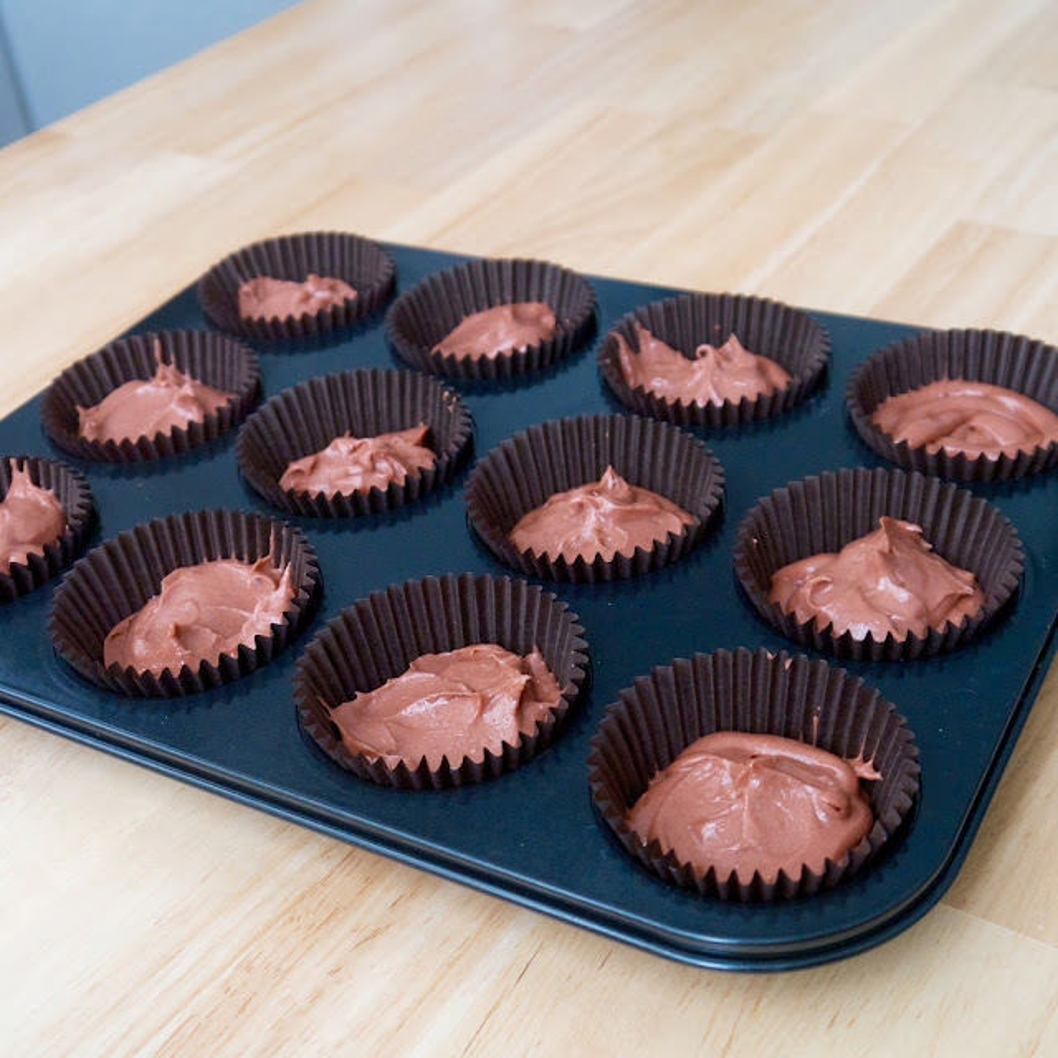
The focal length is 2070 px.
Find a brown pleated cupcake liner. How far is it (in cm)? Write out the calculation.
Position in the image: (751, 711)
Edge pixels: (592, 748), (916, 754)
Apparent size = √((916 − 592)² + (754 − 748)²) = 324 px
Physical size ≈ 7.2 cm
Depth = focal length × physical size / apparent size = 2070 × 7.2 / 324 = 46.0 cm
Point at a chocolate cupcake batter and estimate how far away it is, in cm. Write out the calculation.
Position in the image: (754, 807)
Edge pixels: (632, 807), (870, 807)
Apparent size = 870 − 632 = 238 px
Physical size ≈ 5.0 cm
Depth = focal length × physical size / apparent size = 2070 × 5.0 / 238 = 43.5 cm
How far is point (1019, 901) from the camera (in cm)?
42.9
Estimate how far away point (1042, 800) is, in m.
0.450
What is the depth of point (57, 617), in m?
0.503
